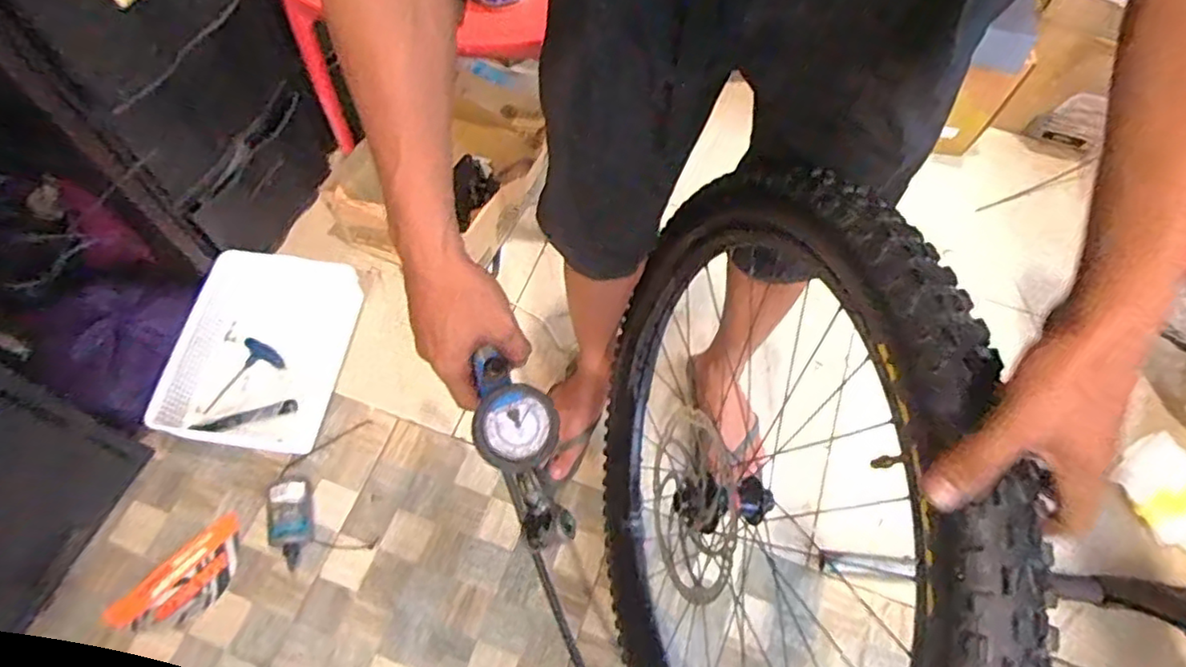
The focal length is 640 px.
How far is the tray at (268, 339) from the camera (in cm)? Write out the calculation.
Edge pixels: (288, 254), (222, 444)
Actual span ≈ 34.3 cm
Span in pixels = √((288 − 222)² + (444 − 254)²) = 201 px
Distance from the camera = focal length × actual span ÷ span in pixels = 640 × 34.3 ÷ 201 = 109.2 cm
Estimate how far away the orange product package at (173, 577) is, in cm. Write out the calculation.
Edge pixels: (107, 626), (238, 517)
Actual span ≈ 25.4 cm
Span in pixels = √((238 − 107)² + (626 − 517)²) = 170 px
Distance from the camera = focal length × actual span ÷ span in pixels = 640 × 25.4 ÷ 170 = 95.6 cm
